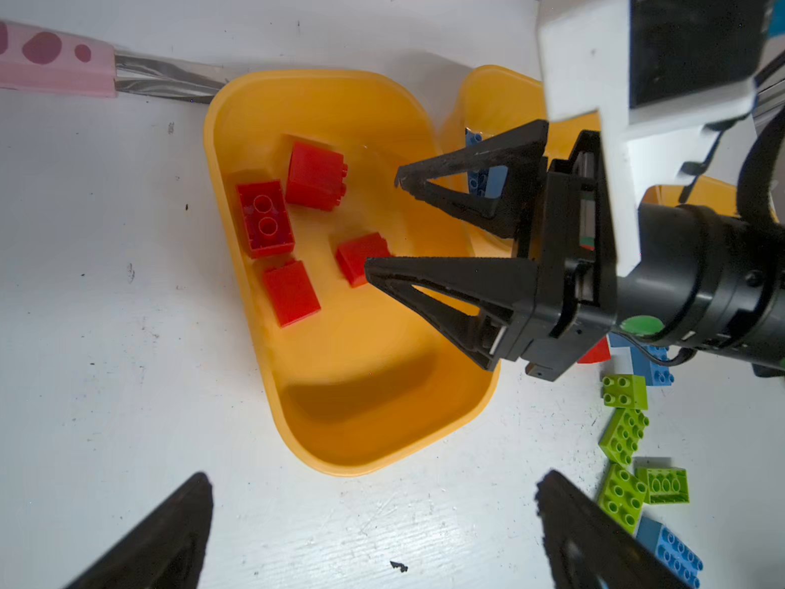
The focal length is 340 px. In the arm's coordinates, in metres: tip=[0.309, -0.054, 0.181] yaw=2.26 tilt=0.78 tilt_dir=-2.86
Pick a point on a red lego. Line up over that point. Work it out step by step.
Red lego: pixel (317, 168)
Spot straight below the gripper: (303, 436)
Gap right in the picture ≈ 0.007 m
Gap up in the picture ≈ 0.173 m
Picture right, in the arm's axes = (cos(yaw), sin(yaw)) = (cos(2.26), sin(2.26)) = (-0.636, 0.772)
Picture up, in the arm's axes = (-sin(yaw), cos(yaw)) = (-0.772, -0.636)
Move = gap right × picture right + gap up × picture up = 0.007 × (-0.636, 0.772) + 0.173 × (-0.772, -0.636) = (-0.138, -0.105) m
New position = tip + move = (0.309, -0.054) + (-0.138, -0.105) = (0.171, -0.159) m
Distance to move = √((-0.138)² + (-0.105)²) = 0.173 m
Lined up before moving (within 0.02 m)? 0.173 ≥ 0.02, so no
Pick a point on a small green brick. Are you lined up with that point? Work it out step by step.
Small green brick: pixel (625, 390)
Spot straight below the gripper: (303, 436)
Gap right in the picture ≈ 0.329 m
Gap up in the picture ≈ 0.016 m
Picture right, in the arm's axes = (cos(yaw), sin(yaw)) = (cos(2.26), sin(2.26)) = (-0.636, 0.772)
Picture up, in the arm's axes = (-sin(yaw), cos(yaw)) = (-0.772, -0.636)
Move = gap right × picture right + gap up × picture up = 0.329 × (-0.636, 0.772) + 0.016 × (-0.772, -0.636) = (-0.222, 0.244) m
New position = tip + move = (0.309, -0.054) + (-0.222, 0.244) = (0.087, 0.190) m
Distance to move = √((-0.222)² + 0.244²) = 0.330 m
Lined up (within 0.02 m)? 0.330 ≥ 0.02, so no
